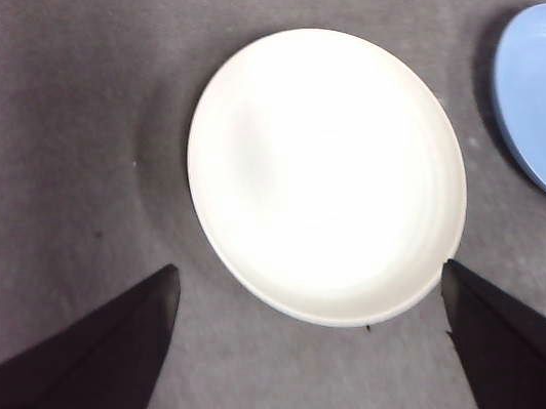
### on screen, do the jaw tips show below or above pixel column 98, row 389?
Above

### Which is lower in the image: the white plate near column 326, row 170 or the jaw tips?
The jaw tips

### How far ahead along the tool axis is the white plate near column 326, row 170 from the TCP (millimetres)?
Around 206 mm

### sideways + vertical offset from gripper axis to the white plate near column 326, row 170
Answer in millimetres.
Right: 9 mm, then down: 51 mm

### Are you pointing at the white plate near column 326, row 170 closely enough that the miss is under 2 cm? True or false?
False

